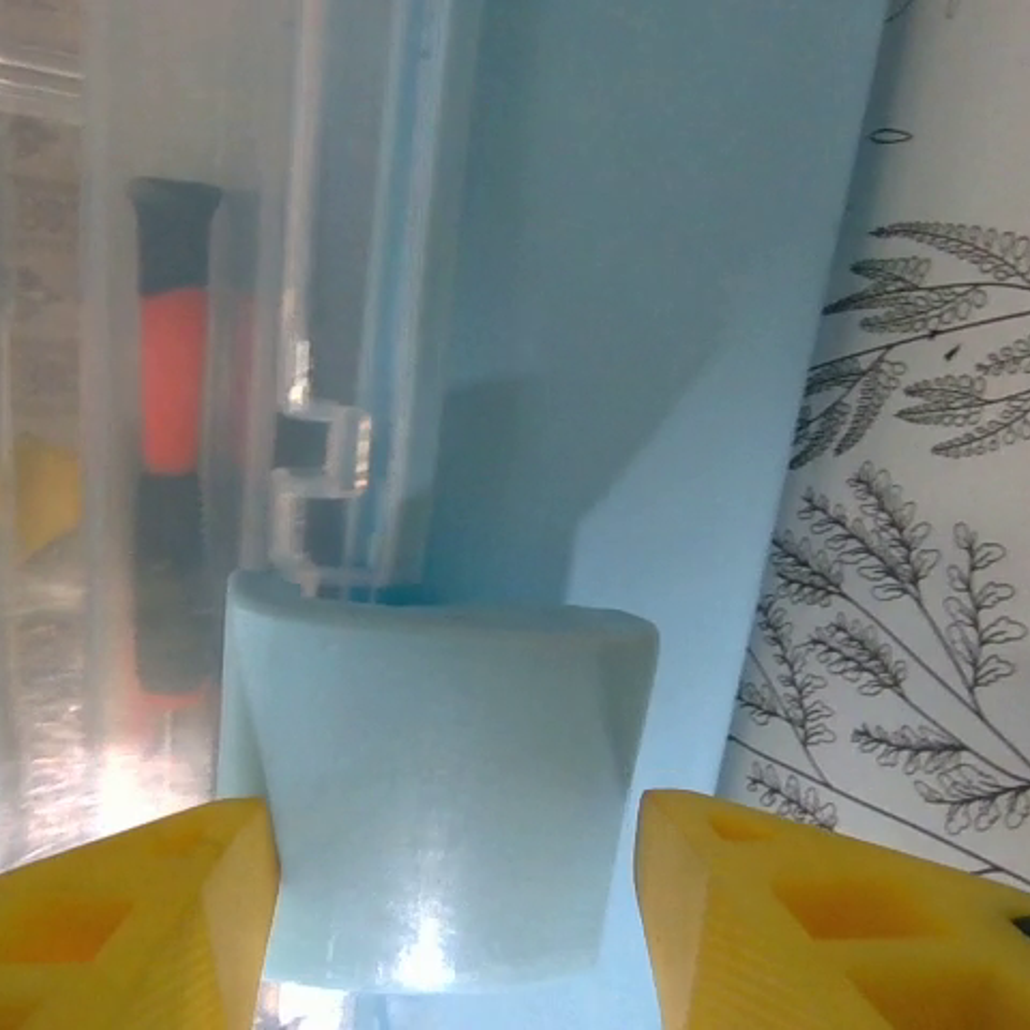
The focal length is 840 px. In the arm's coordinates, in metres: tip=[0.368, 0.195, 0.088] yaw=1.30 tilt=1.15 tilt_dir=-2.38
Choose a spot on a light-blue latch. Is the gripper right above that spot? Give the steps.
Light-blue latch: at (438, 795)
Where the gripper would land: (476, 829)
Gap right in the image ≈ -0.003 m
Gap up in the image ≈ 0.003 m
Image right, in the arm's axes = (cos(yaw), sin(yaw)) = (cos(1.30), sin(1.30)) = (0.267, 0.964)
Image up, in the arm's axes = (-sin(yaw), cos(yaw)) = (-0.964, 0.267)
Move = gap right · image right + gap up · image up = -0.003 · (0.267, 0.964) + 0.003 · (-0.964, 0.267) = (-0.004, -0.002) m
Target = tip + move = (0.368, 0.195) + (-0.004, -0.002) = (0.364, 0.193) m
Length of the move = √((-0.004)² + (-0.002)²) = 0.004 m
Lined up (within 0.02 m)? 0.004 < 0.02, so yes
